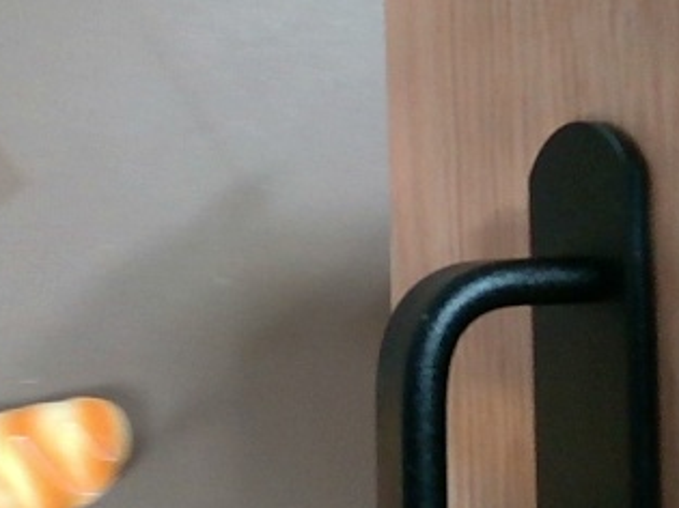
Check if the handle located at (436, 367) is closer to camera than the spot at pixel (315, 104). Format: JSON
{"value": true}
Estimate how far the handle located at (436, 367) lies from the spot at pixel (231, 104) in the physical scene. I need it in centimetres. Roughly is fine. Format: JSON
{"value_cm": 26}
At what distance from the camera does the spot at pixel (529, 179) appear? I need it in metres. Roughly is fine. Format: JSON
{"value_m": 0.17}
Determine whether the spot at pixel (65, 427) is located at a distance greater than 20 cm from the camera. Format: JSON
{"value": true}
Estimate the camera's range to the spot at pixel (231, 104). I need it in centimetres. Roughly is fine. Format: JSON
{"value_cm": 36}
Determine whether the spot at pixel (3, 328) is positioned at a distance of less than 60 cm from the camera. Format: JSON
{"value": true}
